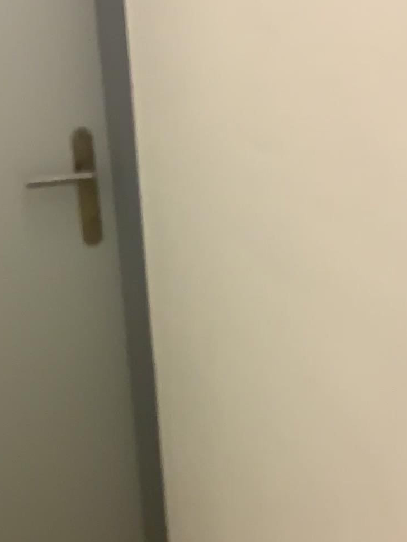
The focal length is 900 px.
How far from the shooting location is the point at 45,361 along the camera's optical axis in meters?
1.84

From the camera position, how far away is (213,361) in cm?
134

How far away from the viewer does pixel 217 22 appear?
3.68 ft

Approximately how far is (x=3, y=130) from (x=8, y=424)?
0.62 m

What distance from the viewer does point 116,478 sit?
1986mm

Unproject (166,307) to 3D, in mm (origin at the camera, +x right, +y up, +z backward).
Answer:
(-63, -62, -1561)

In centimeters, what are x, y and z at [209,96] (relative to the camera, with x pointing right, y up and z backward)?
(1, 23, -120)

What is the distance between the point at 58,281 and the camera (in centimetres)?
179

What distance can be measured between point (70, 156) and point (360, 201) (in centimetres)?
98

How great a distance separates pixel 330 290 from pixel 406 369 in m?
0.15

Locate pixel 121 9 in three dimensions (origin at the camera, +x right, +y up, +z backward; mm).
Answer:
(-144, 456, -1578)

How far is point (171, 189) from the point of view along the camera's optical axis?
56.5 inches

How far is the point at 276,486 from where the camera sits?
1.16 metres

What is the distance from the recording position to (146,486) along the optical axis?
6.51 feet

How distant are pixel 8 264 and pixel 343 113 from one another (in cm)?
105

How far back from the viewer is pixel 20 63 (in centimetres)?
163
